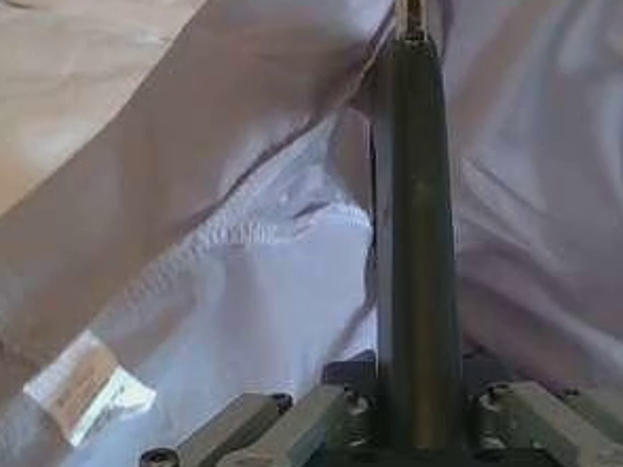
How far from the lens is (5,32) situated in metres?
0.769

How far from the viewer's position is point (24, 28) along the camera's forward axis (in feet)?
2.563

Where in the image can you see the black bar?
(419, 241)

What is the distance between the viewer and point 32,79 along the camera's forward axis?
2.236 feet

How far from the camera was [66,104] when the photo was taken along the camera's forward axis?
2.135ft
